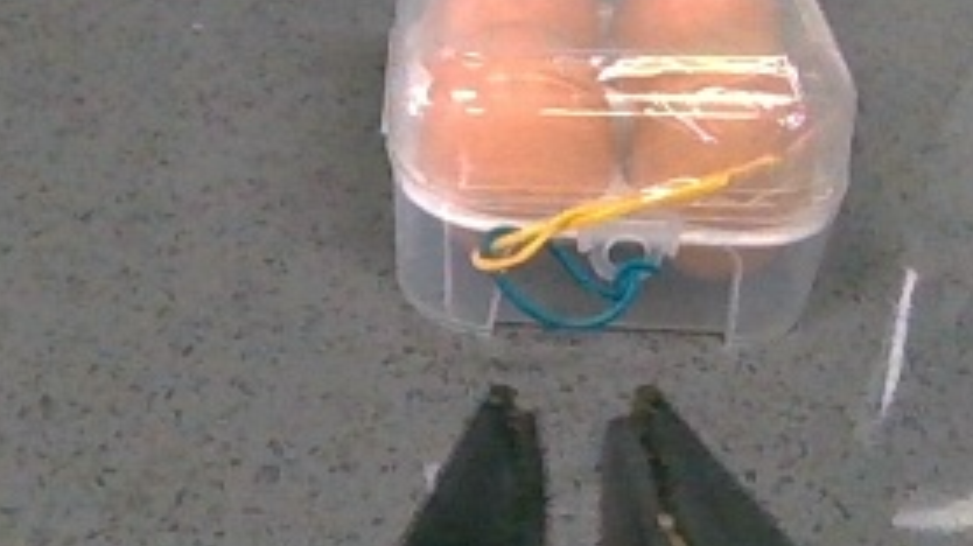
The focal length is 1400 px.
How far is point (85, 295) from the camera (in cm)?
31.0
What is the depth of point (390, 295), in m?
0.32
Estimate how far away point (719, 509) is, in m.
0.08
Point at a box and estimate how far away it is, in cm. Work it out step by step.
Position in the image: (617, 124)
Endpoints: (387, 108), (852, 127)
Apparent size = √((852 - 387)² + (127 - 108)²) = 465 px
Real size ≈ 9.7 cm
Distance = focal length · real size / apparent size = 1400 · 9.7 / 465 = 29.2 cm
